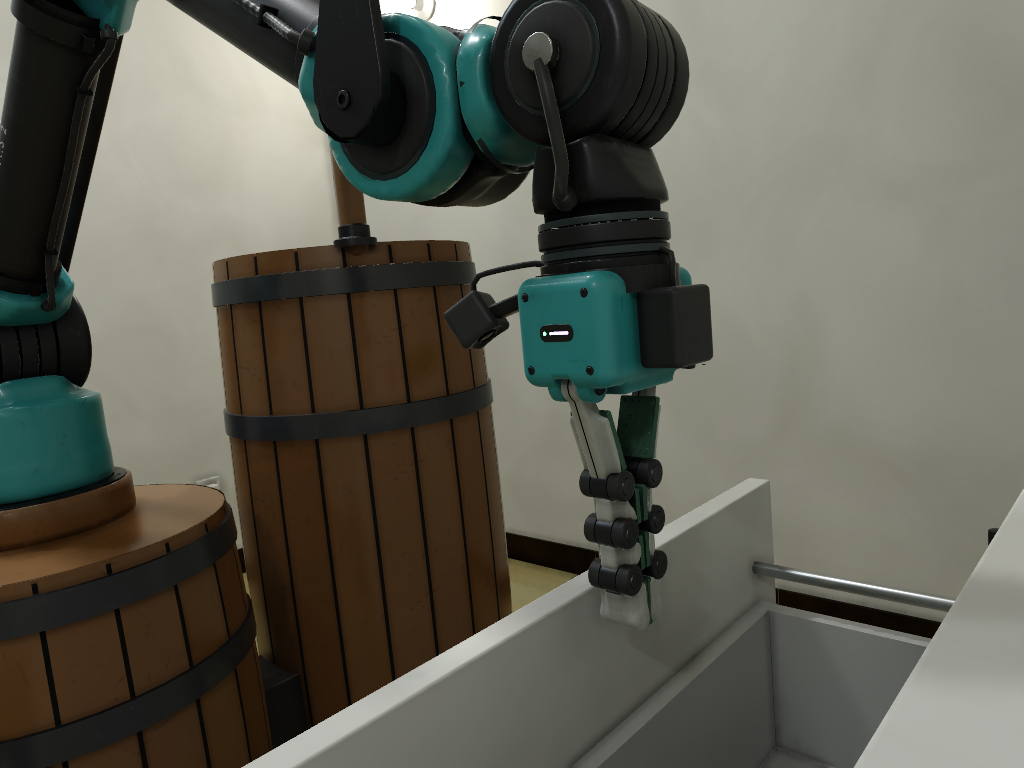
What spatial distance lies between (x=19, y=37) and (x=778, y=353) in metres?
1.68

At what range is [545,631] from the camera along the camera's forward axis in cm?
37.1

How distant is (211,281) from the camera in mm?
2629

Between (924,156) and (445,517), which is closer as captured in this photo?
(445,517)

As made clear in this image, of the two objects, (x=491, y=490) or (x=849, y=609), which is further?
(x=849, y=609)

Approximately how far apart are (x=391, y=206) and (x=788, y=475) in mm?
1744

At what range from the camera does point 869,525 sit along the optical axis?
176.7 centimetres

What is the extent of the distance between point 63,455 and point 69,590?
177 mm

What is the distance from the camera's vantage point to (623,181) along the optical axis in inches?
12.46

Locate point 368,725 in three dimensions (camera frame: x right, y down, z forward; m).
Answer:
(-0.057, 0.137, 0.290)

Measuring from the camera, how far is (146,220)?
8.072 feet

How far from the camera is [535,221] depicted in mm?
2319

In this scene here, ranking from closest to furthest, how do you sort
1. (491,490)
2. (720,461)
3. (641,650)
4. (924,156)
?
(641,650) → (491,490) → (924,156) → (720,461)

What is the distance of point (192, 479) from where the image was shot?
258.8cm

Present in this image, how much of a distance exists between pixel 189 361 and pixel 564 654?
2495mm

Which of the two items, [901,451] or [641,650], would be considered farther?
[901,451]

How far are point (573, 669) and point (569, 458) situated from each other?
199.3cm

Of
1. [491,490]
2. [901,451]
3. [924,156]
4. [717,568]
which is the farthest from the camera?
[901,451]

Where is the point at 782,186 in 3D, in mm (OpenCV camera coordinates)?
(665, -486, 1783)

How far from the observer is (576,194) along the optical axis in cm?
31.9

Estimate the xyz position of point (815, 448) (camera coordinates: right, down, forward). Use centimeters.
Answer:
(76.5, 16.3, 182.7)

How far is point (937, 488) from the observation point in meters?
1.65

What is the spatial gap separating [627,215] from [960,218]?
154.6 cm
